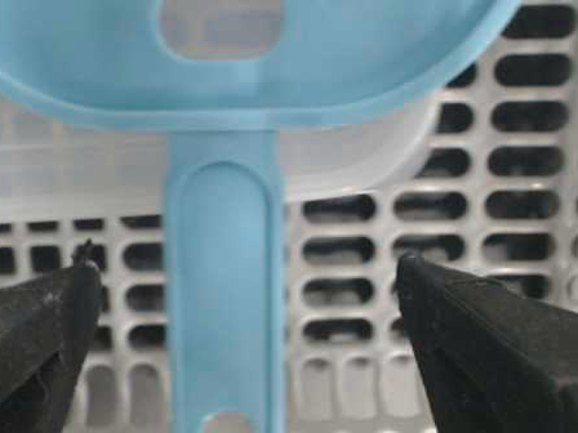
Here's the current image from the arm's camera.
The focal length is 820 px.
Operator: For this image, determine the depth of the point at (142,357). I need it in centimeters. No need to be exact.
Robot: 27 cm or so.
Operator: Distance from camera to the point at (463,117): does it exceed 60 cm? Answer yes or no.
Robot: no
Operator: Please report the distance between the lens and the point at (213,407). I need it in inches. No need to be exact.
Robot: It's about 7 in away.
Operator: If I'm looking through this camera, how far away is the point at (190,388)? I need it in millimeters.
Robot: About 185 mm.
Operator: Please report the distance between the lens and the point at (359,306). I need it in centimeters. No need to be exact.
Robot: Around 28 cm.
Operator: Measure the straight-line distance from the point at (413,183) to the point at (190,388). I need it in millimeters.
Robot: Estimated: 112 mm.
